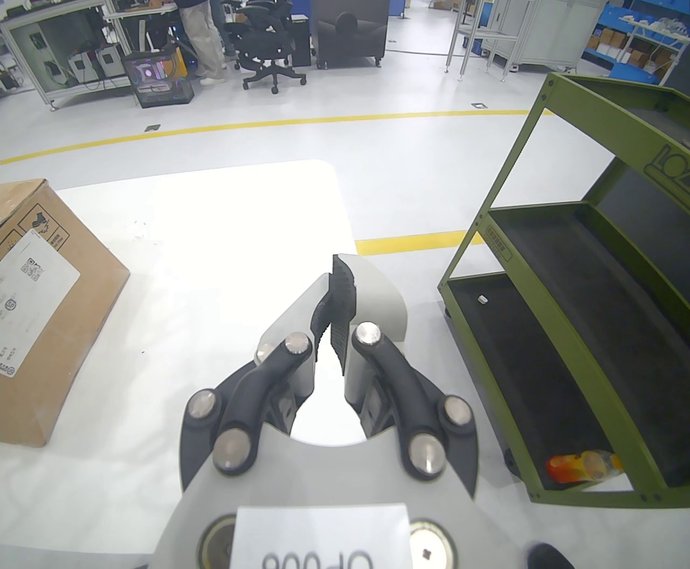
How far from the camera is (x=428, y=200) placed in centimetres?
143.1

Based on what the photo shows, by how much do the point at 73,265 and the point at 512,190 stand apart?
1877mm

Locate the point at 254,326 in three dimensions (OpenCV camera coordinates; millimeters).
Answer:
(-97, 64, 328)

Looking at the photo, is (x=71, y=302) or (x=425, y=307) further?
(x=425, y=307)

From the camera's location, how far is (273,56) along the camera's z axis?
2367 mm

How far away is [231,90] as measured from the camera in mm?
2439

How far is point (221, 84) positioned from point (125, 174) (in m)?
1.577

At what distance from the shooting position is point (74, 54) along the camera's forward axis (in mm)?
2223

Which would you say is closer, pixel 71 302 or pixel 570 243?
pixel 71 302

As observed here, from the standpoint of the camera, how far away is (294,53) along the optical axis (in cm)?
263.5

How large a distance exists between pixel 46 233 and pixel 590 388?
2.729 ft

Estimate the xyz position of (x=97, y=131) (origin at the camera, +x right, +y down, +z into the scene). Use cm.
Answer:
(-195.1, -121.3, 205.6)

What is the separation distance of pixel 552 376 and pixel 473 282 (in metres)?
0.371

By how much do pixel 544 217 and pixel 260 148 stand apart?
5.628 ft

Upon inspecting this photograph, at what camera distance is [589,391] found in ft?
1.393

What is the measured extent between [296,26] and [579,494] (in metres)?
3.695

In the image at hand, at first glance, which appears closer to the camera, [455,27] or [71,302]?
[71,302]

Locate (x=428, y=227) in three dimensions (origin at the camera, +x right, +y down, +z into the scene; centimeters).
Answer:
(49.4, -24.7, 130.6)

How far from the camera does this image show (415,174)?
1.577 metres

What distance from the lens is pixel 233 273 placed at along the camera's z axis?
37.8cm

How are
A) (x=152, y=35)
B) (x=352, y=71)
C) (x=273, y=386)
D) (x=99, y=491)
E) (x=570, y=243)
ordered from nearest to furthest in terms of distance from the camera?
1. (x=273, y=386)
2. (x=99, y=491)
3. (x=570, y=243)
4. (x=152, y=35)
5. (x=352, y=71)

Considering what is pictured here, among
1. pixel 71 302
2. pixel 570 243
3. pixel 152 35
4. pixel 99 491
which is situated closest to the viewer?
pixel 99 491

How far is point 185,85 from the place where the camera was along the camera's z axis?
2278mm
